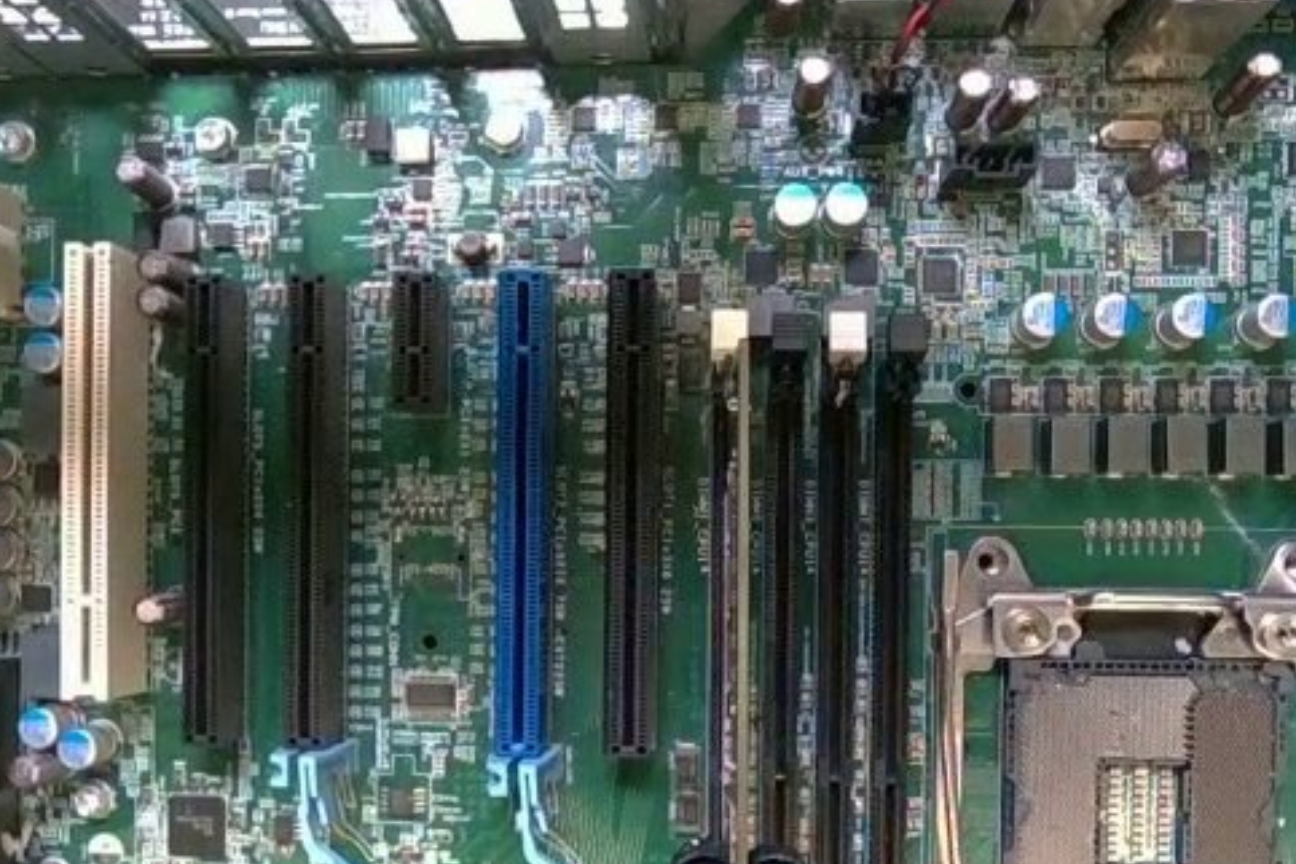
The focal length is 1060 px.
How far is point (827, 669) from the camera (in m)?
0.198
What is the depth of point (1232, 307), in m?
0.196
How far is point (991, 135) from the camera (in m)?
0.196
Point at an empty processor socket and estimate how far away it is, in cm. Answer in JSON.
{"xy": [1144, 803], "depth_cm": 19.6}
